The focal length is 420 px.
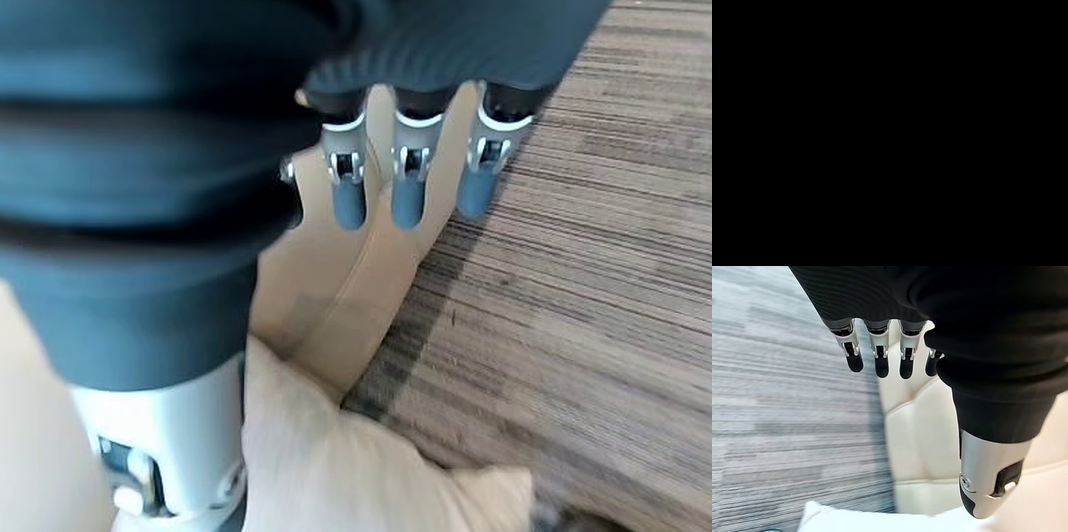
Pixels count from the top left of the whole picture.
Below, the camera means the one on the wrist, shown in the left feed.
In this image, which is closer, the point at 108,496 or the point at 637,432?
the point at 108,496

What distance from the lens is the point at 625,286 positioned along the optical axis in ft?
1.749

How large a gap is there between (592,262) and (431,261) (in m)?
0.199

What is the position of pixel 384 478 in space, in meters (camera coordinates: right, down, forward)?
(0.020, 0.147, 0.282)

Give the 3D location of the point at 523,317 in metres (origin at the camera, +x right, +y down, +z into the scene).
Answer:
(0.212, 0.067, 0.549)

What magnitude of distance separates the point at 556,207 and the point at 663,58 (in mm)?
285

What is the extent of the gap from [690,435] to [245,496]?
1.743ft

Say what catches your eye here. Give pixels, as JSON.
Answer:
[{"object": "cushion", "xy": [347, 513]}]

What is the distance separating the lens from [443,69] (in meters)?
0.073

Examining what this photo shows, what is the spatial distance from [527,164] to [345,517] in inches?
22.48

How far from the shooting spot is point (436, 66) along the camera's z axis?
0.072 m

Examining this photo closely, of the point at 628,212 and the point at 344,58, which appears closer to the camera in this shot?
the point at 344,58

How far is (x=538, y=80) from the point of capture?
0.080m

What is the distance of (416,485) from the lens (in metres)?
0.308

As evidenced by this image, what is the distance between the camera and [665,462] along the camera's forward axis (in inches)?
17.26

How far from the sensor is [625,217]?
574mm

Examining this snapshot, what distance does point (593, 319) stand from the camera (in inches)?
20.65

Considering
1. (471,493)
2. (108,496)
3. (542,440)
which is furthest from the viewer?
(542,440)
